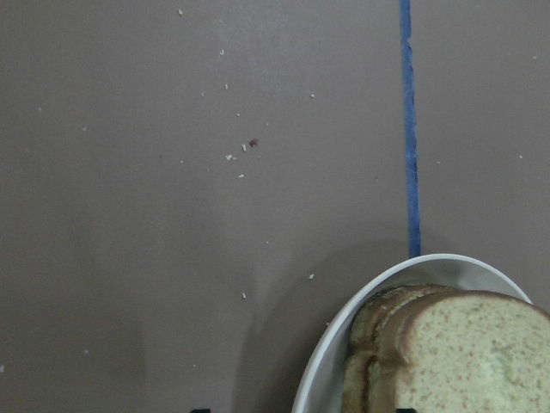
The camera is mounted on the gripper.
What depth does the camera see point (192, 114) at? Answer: Around 204 mm
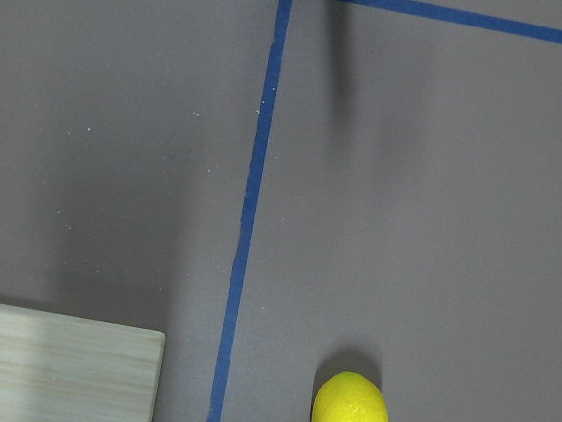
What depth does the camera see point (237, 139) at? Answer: Around 332 mm
